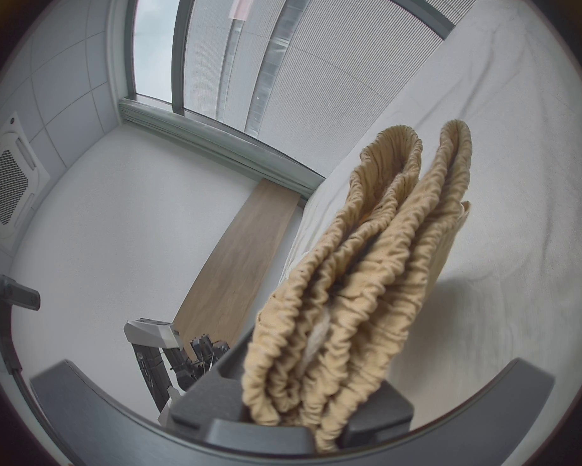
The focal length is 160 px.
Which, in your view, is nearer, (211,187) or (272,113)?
(272,113)

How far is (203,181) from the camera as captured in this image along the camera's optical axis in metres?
1.247

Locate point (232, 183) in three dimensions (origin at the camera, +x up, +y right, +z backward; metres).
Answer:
(0.431, -0.511, -1.342)

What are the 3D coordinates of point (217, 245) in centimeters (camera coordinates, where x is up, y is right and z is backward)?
(-8.4, -50.3, -105.2)

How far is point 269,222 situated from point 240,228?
22.7 centimetres

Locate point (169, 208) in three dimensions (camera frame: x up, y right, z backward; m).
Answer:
(0.191, -0.928, -1.061)

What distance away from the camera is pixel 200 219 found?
3.677 ft

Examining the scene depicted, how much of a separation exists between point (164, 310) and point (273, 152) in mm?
1420

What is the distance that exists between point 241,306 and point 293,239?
611mm

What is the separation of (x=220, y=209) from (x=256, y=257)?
1.594ft

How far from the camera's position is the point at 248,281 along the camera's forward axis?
101.0cm

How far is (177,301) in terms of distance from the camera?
85.5 centimetres

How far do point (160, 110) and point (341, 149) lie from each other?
1.643 metres

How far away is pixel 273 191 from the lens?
137.8 centimetres

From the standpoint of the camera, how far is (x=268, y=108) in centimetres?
101.9

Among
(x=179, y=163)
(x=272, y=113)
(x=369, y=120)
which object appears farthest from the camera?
(x=179, y=163)

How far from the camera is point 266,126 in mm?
1147

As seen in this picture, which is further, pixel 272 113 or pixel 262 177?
pixel 262 177

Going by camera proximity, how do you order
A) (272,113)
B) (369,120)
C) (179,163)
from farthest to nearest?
(179,163)
(272,113)
(369,120)

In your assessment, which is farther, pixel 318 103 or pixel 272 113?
pixel 272 113

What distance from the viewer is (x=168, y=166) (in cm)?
117.3

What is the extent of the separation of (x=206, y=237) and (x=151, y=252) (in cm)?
41.1

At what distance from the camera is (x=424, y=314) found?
179mm
